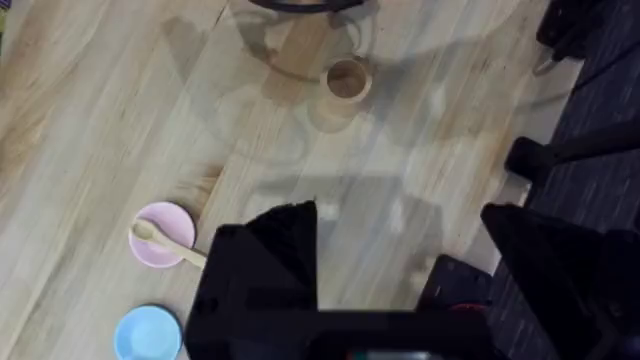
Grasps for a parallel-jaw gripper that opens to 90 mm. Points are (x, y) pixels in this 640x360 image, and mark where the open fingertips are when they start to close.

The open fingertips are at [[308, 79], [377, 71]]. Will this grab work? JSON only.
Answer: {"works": true}

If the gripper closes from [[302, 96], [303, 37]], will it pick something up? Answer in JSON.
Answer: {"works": false, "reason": "misses"}

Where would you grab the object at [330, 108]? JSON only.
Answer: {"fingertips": [[311, 80], [376, 94]]}

